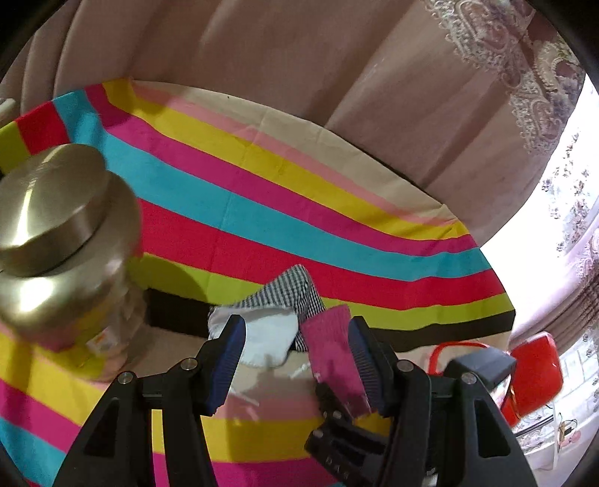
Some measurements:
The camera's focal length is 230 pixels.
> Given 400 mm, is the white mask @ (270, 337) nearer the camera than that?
Yes
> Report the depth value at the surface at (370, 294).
388 mm
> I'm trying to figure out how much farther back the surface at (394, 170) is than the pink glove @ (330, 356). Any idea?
173 mm
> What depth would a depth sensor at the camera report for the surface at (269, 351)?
225 mm
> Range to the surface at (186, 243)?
277 mm
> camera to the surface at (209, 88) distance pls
275 mm
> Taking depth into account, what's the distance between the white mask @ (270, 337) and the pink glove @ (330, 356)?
80 mm
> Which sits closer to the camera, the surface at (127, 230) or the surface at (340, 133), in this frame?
The surface at (127, 230)
